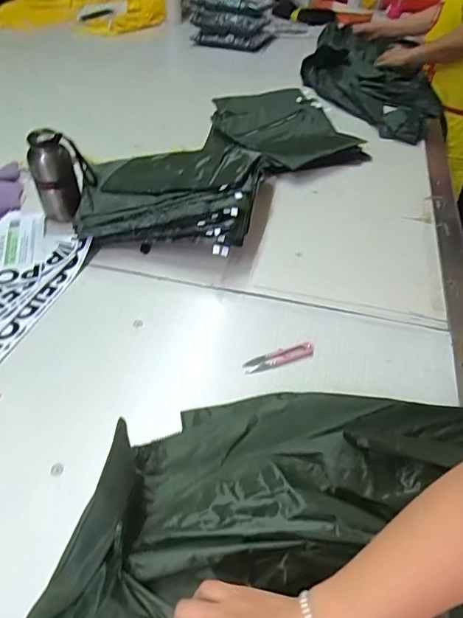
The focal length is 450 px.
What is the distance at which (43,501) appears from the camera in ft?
1.642

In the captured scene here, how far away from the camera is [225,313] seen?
2.245 feet

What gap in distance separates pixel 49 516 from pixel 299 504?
0.272 metres

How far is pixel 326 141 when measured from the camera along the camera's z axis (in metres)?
1.110

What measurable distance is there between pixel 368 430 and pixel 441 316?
0.901 feet

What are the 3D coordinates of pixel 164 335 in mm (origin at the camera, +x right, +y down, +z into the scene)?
(-99, 39, 666)

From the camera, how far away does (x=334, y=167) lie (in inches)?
41.40

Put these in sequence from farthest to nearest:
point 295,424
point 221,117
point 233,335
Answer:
point 221,117 > point 233,335 > point 295,424

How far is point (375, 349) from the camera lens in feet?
2.112

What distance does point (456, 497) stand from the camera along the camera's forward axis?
1.054 ft

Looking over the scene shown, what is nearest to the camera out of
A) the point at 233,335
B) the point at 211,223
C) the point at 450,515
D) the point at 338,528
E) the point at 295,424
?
the point at 450,515

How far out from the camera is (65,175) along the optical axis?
0.820m

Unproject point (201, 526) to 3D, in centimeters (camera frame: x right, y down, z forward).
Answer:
(-2.9, 21.3, 44.0)

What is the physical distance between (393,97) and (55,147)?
1.040m

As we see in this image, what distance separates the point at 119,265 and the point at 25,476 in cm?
37.5

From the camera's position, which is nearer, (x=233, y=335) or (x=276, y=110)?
(x=233, y=335)

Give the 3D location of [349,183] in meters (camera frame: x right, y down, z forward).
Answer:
(0.270, -0.287, 1.025)

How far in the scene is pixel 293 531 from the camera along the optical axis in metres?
0.427

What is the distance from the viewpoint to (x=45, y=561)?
0.464m

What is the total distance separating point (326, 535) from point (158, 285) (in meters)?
0.456

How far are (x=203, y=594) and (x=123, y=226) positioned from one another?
1.849 ft

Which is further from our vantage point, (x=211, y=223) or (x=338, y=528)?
(x=211, y=223)
